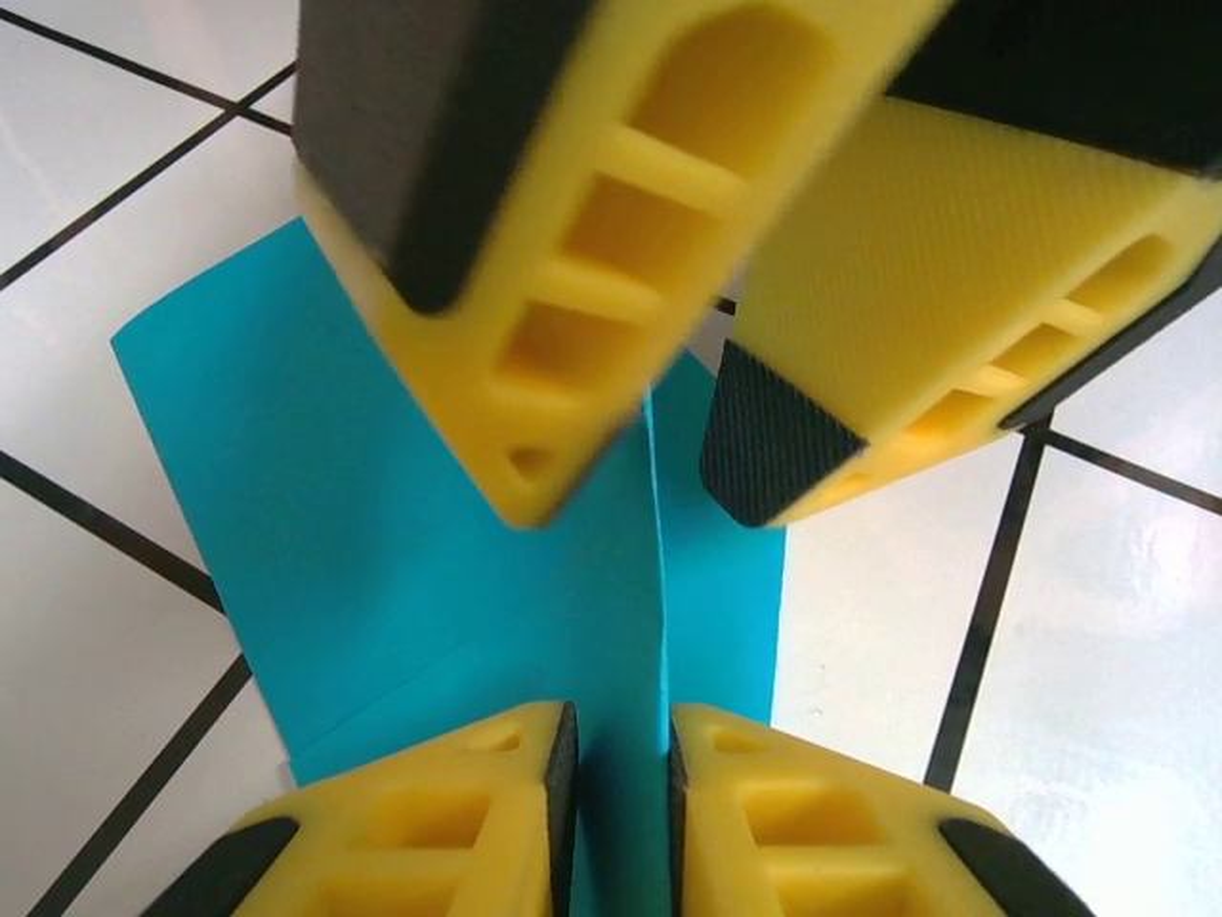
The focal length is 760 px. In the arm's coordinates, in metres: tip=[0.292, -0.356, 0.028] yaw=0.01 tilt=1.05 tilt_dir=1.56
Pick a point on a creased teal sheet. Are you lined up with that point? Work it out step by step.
Creased teal sheet: at (396, 619)
Where the gripper would land if it went straight down: (613, 771)
Offset right in the picture ≈ -0.035 m
Offset up in the picture ≈ 0.021 m
Picture right, in the arm's axes = (cos(yaw), sin(yaw)) = (cos(0.01), sin(0.01)) = (1.000, 0.010)
Picture up, in the arm's axes = (-sin(yaw), cos(yaw)) = (-0.010, 1.000)
Move = offset right * picture right + offset up * picture up = -0.035 * (1.000, 0.010) + 0.021 * (-0.010, 1.000) = (-0.035, 0.021) m
Goal = tip + move = (0.292, -0.356) + (-0.035, 0.021) = (0.257, -0.335) m
Length of the move = sqrt((-0.035)^2 + 0.021^2) = 0.041 m
Lined up (within 0.02 m)? 0.041 >= 0.02, so no
